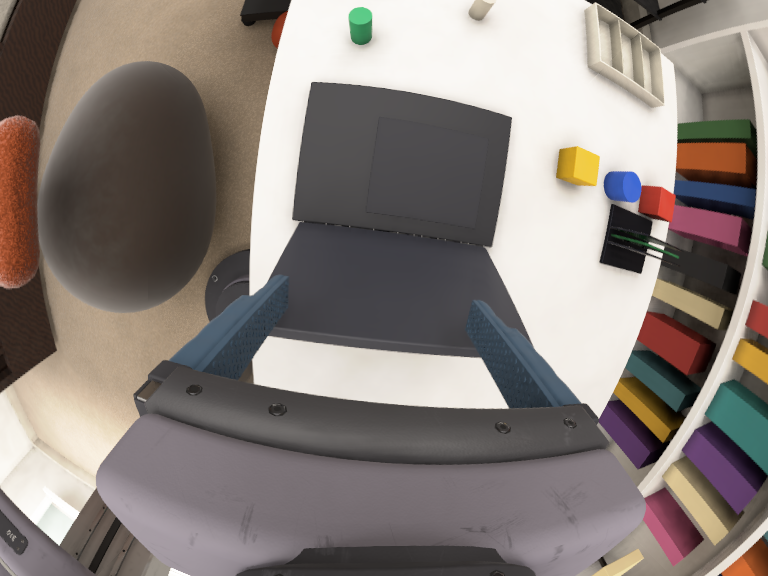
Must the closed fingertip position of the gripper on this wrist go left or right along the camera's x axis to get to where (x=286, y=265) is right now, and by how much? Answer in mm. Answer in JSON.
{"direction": "left", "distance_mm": 91}

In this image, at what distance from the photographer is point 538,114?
335 mm

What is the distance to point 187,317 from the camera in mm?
1156

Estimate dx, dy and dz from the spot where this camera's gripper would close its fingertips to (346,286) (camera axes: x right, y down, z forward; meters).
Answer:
(-0.031, -0.013, 0.059)

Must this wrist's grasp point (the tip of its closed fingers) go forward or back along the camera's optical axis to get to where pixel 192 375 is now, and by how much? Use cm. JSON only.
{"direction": "back", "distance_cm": 13.8}

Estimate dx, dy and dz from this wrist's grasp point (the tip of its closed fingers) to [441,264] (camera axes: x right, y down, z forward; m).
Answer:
(0.065, -0.037, 0.113)

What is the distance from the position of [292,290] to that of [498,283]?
211mm

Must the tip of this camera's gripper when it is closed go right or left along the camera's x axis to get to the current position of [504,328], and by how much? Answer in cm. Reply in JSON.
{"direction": "right", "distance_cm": 7.2}

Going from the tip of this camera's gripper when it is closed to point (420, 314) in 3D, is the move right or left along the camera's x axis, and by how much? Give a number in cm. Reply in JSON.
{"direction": "right", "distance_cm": 3.4}

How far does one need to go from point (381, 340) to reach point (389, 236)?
16.7 cm

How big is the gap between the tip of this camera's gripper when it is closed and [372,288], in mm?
63

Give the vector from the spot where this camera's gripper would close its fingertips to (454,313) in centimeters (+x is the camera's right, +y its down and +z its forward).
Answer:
(6.5, 1.1, 5.1)

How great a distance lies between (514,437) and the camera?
6.7 centimetres

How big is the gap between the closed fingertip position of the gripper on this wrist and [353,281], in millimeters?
73

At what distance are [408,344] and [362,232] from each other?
174 mm

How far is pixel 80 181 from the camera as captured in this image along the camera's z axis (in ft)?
1.379

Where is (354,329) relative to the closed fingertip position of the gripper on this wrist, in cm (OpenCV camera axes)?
(-2.0, 2.0, 1.8)

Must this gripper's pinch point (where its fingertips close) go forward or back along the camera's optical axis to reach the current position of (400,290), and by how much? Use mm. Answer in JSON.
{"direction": "forward", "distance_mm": 66}

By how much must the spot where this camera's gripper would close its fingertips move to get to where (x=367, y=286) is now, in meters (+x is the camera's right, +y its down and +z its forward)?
(-0.012, -0.013, 0.063)

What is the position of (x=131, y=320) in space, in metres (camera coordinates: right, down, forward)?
(-1.285, 0.165, 1.147)
